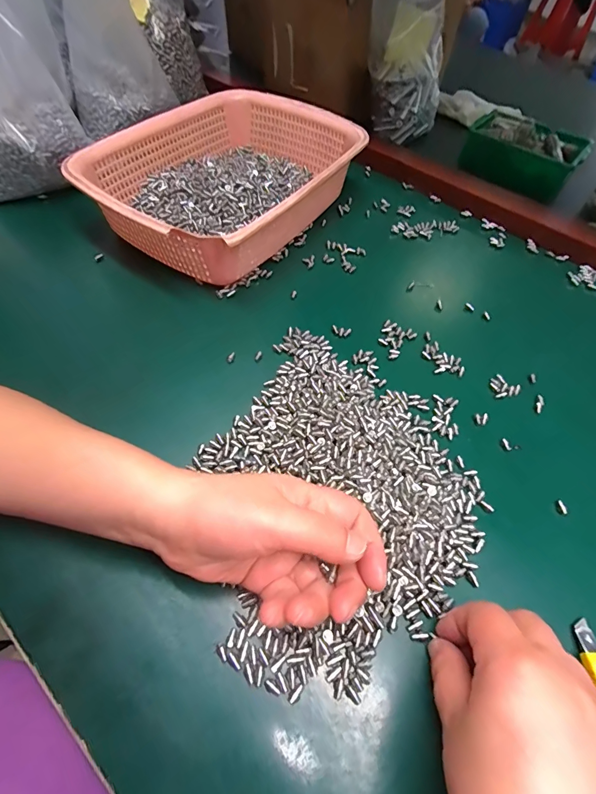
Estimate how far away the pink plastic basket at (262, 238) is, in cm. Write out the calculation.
Opposite edges: (153, 259), (320, 108)
Actual size ~ 25.0 cm
Size in pixels = sqrt((320 - 153)**2 + (259 - 108)**2) = 225 px
Focal length ~ 390 px
Depth = focal length * actual size / size in pixels = 390 * 25.0 / 225 = 43.3 cm
